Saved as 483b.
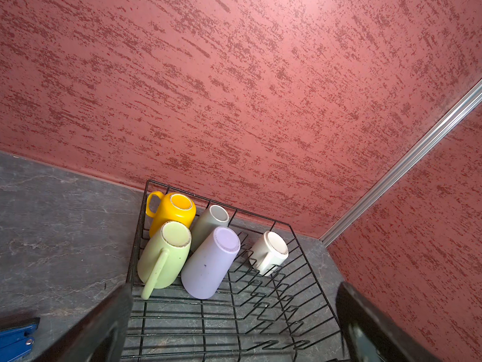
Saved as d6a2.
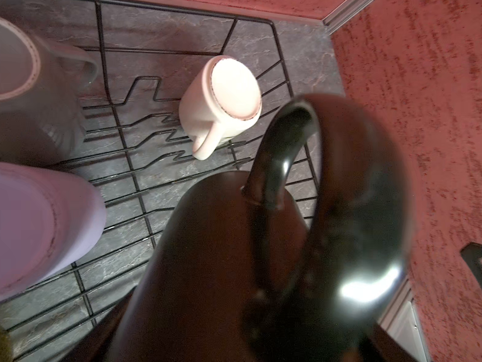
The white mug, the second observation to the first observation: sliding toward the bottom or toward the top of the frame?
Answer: toward the bottom
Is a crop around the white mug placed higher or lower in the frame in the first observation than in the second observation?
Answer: lower
